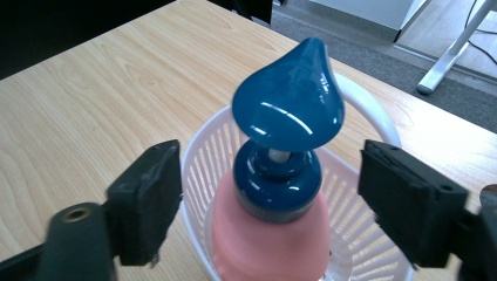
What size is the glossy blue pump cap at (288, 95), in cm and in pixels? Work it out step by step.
Physical size ≈ 2.6 cm
Edge pixels: (269, 66), (321, 145)
Size in pixels = √((321 - 269)² + (145 - 66)²) = 95 px
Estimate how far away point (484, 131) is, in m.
0.276
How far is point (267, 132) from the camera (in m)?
0.062
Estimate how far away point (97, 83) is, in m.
0.339
